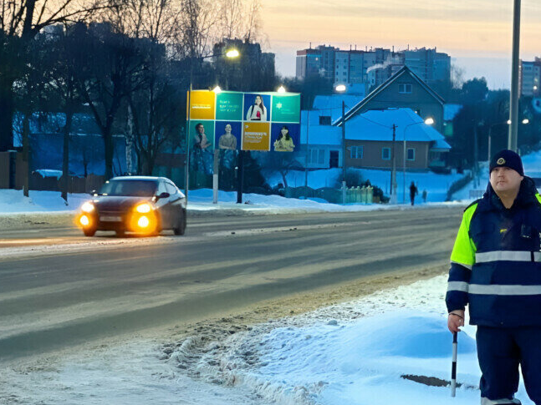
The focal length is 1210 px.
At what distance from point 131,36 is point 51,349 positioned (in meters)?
54.9

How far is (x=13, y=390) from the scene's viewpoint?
30.4 feet

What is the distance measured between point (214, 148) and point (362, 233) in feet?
93.3

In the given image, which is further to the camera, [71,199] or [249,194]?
[249,194]

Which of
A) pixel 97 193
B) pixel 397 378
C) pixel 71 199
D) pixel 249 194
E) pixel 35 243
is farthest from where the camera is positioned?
pixel 249 194

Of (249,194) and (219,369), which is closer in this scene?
(219,369)

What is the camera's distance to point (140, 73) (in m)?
54.9

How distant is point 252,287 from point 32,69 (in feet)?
122

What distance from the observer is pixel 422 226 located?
1633 inches

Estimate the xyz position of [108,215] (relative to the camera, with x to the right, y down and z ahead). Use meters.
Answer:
(-3.82, 0.32, 28.78)

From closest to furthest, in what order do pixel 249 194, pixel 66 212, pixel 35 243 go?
pixel 35 243
pixel 66 212
pixel 249 194

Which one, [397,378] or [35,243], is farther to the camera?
[35,243]

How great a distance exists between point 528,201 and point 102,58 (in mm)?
47070

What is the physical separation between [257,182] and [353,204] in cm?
624

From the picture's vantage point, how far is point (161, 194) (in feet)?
98.0

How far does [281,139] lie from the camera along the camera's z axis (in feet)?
213

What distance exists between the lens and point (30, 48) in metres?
54.2

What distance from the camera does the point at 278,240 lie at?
29610 millimetres

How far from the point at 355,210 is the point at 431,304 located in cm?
4652

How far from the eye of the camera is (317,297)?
16.8m

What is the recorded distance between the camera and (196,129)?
63.9 metres

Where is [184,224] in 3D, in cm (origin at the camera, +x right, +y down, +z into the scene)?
(-217, 55, 3081)

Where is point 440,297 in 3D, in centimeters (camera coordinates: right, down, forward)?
(231, 130, 1644)
